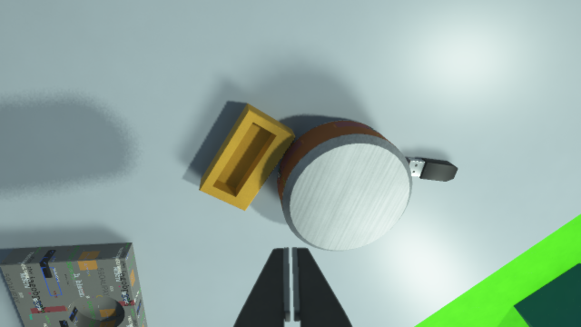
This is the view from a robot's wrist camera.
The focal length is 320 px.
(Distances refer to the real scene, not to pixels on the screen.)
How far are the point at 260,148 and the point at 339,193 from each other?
2.3 inches
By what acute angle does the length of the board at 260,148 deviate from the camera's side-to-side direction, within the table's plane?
56 deg
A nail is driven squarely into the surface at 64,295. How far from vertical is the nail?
0 deg
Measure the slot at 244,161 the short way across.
0.7 inches
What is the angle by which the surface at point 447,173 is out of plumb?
87 deg
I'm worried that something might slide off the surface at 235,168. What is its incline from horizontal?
0 deg
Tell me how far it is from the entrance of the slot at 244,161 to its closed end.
0.4 inches
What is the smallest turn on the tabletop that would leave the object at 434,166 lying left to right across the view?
11 deg
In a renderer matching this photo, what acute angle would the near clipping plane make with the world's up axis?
63 deg
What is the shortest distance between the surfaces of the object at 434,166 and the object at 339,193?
0.3 inches
